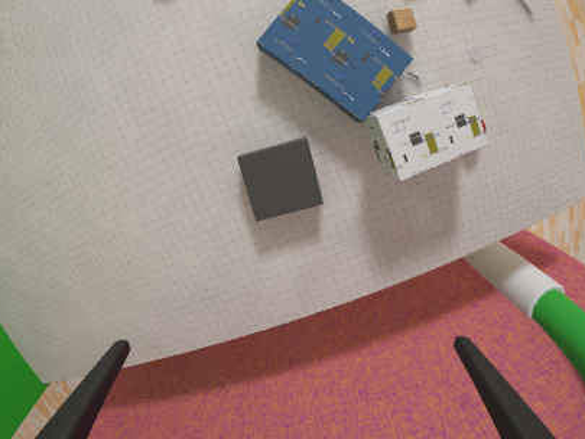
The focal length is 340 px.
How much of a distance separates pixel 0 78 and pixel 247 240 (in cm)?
45.4

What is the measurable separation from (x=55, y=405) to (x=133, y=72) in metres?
2.037

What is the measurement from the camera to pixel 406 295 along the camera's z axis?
0.668 meters

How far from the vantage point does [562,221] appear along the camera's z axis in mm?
1153

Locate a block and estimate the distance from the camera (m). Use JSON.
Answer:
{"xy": [402, 20], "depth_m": 0.324}

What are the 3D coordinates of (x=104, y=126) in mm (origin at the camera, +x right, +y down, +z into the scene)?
(-238, -120, 376)

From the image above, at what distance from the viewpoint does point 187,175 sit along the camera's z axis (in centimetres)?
39.8

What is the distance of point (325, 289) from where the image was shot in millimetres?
447

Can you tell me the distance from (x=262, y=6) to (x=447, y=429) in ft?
1.871

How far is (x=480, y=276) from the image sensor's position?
615 mm

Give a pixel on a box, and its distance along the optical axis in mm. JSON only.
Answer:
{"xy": [280, 179], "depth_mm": 374}

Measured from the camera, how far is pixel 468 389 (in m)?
0.394

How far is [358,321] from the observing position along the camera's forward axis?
652 mm

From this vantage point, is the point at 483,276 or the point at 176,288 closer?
the point at 176,288

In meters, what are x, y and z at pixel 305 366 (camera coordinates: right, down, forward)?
(0.024, 0.269, 0.585)

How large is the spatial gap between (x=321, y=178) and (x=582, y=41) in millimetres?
1480

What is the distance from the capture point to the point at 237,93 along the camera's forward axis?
371 mm
